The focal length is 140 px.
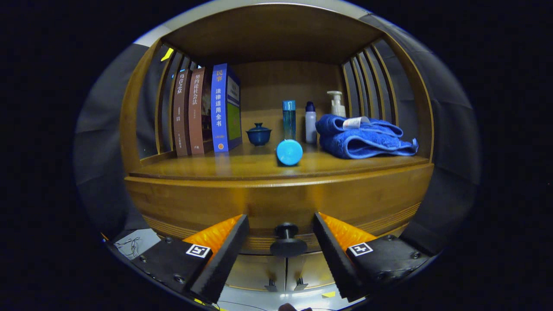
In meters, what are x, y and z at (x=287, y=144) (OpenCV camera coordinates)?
(0.010, -0.023, 0.170)

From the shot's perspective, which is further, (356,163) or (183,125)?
(183,125)

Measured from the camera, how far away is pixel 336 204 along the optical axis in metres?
0.137

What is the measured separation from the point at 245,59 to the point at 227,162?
1.506ft

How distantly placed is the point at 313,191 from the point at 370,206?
87 millimetres

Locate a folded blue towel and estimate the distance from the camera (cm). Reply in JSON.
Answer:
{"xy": [363, 138], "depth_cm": 17.8}

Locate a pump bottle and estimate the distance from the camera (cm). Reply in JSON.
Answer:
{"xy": [337, 103], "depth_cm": 36.6}

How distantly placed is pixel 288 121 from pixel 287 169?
10.28 inches

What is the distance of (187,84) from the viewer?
24.8 cm

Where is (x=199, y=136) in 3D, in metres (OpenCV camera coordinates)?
(-0.194, -0.068, 0.301)

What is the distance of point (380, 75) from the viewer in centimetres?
22.5

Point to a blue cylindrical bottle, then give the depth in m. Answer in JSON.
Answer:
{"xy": [289, 152], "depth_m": 0.171}

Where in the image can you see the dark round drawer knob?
[287,241]

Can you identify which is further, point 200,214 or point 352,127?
point 352,127

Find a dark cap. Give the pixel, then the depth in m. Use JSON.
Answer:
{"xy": [310, 107], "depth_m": 0.374}

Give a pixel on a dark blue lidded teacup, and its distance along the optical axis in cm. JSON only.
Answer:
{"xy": [259, 133], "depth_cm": 36.2}

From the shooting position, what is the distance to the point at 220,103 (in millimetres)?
290

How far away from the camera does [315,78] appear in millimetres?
425

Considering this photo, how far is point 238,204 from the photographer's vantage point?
13.2 centimetres

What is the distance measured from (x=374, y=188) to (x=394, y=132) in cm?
16.5

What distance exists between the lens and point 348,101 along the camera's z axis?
0.420 metres

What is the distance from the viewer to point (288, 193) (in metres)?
0.131
